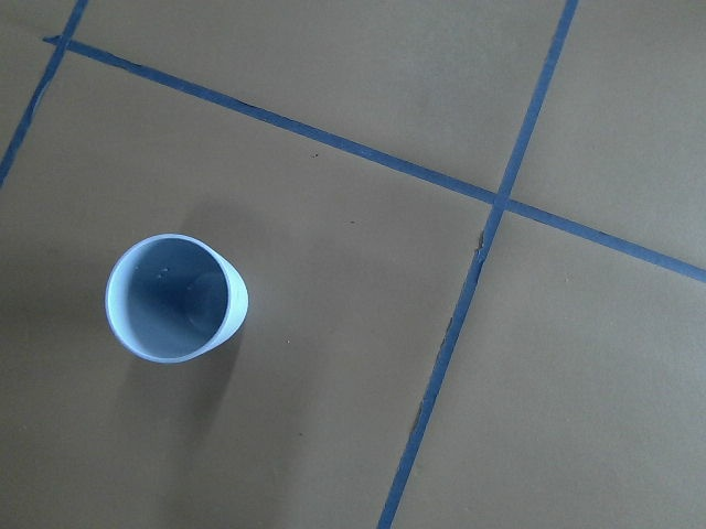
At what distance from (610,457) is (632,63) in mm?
331

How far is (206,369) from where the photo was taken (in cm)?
41.2

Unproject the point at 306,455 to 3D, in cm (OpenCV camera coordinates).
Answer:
(-3.8, 15.3, 40.5)

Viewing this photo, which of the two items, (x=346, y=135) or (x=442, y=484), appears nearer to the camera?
(x=442, y=484)

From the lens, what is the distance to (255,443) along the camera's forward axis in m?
0.406

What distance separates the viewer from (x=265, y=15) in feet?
1.452

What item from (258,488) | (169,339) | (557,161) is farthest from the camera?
(557,161)

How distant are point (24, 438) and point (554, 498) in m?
0.423

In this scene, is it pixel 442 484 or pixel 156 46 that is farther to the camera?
pixel 156 46

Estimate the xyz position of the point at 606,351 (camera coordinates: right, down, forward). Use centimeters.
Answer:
(20.4, 7.1, 41.2)

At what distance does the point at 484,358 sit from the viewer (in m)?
0.412

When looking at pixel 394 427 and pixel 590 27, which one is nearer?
pixel 394 427

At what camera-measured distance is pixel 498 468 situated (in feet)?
1.324

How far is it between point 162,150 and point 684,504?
51.1 cm

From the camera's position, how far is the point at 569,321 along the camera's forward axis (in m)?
0.415

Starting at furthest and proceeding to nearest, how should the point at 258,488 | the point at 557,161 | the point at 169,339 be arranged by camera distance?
the point at 557,161
the point at 258,488
the point at 169,339

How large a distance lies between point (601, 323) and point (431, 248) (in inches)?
5.92

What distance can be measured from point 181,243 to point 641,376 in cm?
36.7

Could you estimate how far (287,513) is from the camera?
1.313 ft

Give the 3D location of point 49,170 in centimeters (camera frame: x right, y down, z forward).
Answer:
(-25.7, -7.8, 42.9)

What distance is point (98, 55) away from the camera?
0.439 metres

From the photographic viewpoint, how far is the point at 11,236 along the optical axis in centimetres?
42.3

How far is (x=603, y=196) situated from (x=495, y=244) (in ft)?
0.327
